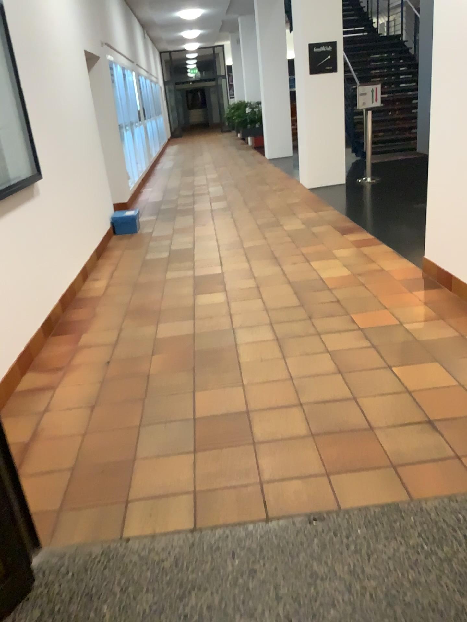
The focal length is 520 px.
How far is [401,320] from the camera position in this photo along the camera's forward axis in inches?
123

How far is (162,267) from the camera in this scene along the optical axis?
4.73m

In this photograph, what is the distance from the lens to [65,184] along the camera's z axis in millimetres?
4367

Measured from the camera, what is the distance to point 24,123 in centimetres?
335

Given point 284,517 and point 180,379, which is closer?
point 284,517

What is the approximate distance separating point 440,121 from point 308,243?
5.89 ft

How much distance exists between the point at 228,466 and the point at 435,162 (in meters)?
2.60

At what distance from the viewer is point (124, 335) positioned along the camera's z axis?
3396mm

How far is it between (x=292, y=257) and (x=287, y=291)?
2.74 feet

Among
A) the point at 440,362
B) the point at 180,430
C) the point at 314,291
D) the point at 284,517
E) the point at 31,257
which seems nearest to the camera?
the point at 284,517

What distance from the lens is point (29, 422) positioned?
254 centimetres

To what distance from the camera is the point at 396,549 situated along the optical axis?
5.29 ft

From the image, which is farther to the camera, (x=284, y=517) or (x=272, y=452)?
(x=272, y=452)

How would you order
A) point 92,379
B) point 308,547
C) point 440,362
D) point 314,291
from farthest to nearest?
1. point 314,291
2. point 92,379
3. point 440,362
4. point 308,547

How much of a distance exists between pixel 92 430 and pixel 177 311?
56.1 inches

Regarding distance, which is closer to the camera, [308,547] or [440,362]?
[308,547]

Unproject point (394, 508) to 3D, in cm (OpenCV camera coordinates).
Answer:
(55, 70, 177)

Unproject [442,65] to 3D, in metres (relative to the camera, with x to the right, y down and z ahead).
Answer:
(1.33, -1.51, 3.27)

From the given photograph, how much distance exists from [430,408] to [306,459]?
65cm

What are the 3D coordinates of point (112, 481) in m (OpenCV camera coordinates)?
(-0.48, 0.70, 2.05)

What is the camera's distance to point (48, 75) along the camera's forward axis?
428 centimetres

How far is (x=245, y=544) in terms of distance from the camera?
1674mm

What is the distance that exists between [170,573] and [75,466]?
0.73 m
